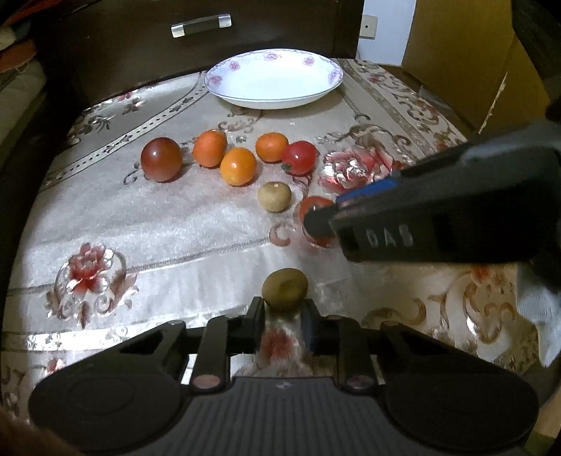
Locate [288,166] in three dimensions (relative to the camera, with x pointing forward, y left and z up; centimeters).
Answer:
(21.5, -0.6, 6.5)

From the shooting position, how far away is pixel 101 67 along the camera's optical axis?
268mm

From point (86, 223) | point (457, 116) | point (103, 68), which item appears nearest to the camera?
point (86, 223)

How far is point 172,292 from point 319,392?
0.145 meters

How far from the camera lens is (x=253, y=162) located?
0.696 feet

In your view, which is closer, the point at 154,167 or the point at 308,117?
the point at 154,167

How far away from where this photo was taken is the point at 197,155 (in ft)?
0.714

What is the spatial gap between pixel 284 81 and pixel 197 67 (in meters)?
0.157

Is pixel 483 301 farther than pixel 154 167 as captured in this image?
No

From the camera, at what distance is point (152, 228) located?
19.9cm

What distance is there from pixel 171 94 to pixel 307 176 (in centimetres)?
26.2

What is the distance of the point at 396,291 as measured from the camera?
0.560 feet

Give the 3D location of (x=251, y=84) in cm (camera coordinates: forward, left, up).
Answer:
(30.9, 4.2, 21.8)

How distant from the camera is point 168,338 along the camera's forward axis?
0.079 metres

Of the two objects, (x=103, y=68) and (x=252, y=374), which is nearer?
(x=252, y=374)

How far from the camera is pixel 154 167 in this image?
8.07 inches

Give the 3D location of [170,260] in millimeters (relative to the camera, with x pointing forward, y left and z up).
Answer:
(184, 84, -13)

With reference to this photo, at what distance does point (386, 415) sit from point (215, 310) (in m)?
0.138

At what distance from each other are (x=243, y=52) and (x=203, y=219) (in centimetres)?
31.8

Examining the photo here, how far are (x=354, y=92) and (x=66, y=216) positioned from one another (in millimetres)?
389

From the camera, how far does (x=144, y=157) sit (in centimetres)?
20.2

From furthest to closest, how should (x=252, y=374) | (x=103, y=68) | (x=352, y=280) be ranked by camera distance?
1. (x=103, y=68)
2. (x=352, y=280)
3. (x=252, y=374)

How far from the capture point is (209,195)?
0.218m
